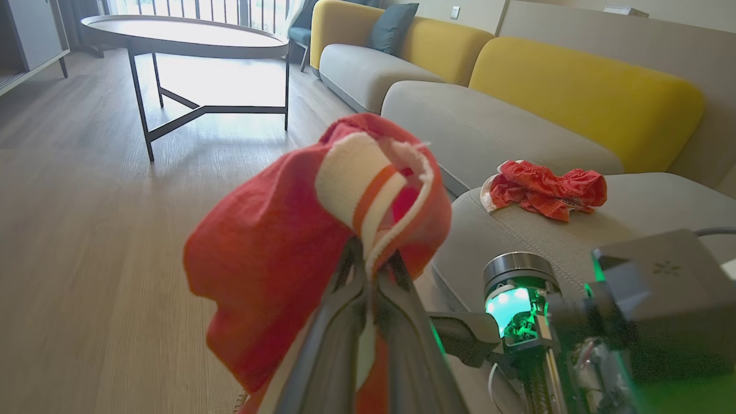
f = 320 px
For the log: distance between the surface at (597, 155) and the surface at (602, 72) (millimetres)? 473
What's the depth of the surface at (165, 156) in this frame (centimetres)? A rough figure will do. 133
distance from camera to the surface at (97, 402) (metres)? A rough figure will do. 0.57
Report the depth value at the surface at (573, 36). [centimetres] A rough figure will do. 173
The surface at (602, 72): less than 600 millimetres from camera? no
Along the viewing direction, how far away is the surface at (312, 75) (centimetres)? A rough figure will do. 296
